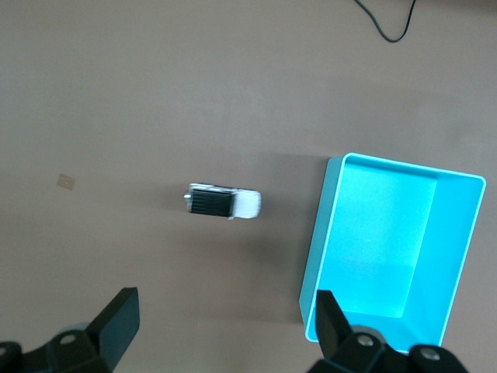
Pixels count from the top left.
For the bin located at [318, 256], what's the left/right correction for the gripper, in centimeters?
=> Right 12.9cm.
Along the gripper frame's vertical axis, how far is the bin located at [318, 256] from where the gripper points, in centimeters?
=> Down 9.6cm.
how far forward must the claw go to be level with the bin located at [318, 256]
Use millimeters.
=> Roughly 332mm.
